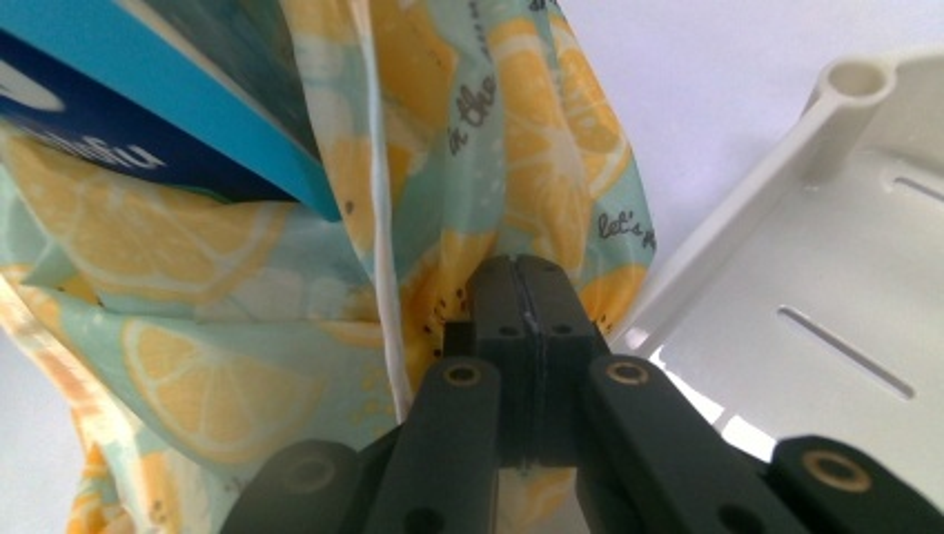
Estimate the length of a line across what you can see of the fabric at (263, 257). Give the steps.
Physical size ≈ 16.5 cm
Opposite edges: (40, 366), (601, 95)
Size in the image = √((601 - 40)² + (366 - 95)²) = 623 px
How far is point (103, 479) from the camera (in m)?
0.140
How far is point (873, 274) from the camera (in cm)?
13.7
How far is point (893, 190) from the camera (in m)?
0.144
